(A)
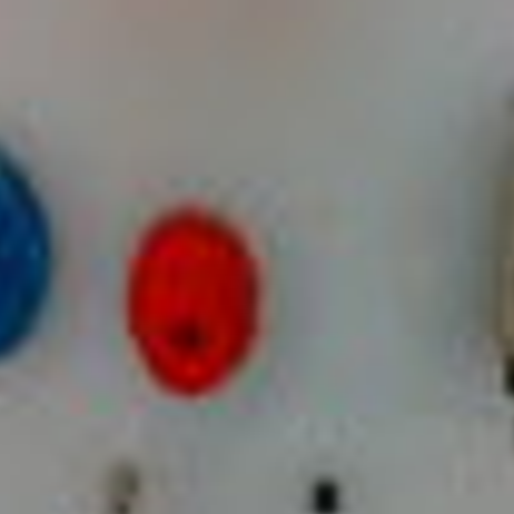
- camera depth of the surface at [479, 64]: 12.6 inches
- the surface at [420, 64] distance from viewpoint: 12.7 inches
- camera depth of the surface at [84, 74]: 13.7 inches
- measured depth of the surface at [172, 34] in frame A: 13.2 inches
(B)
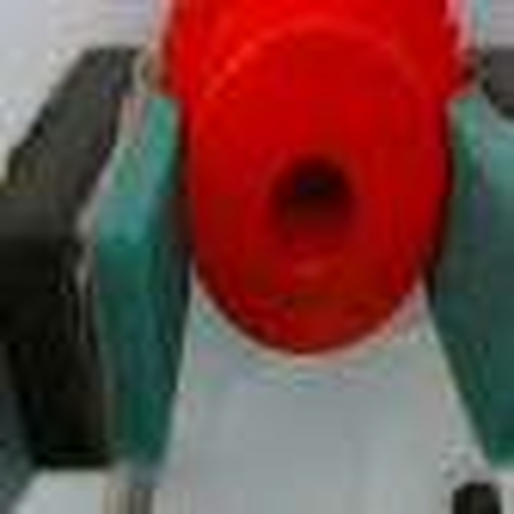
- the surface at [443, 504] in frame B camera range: 11.8 inches
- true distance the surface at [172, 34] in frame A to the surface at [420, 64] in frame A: 4.5 inches
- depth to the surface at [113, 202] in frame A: 14.6 inches
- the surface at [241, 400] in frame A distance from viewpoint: 15.7 inches
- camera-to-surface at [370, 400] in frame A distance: 15.4 inches
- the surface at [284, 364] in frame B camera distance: 10.2 inches
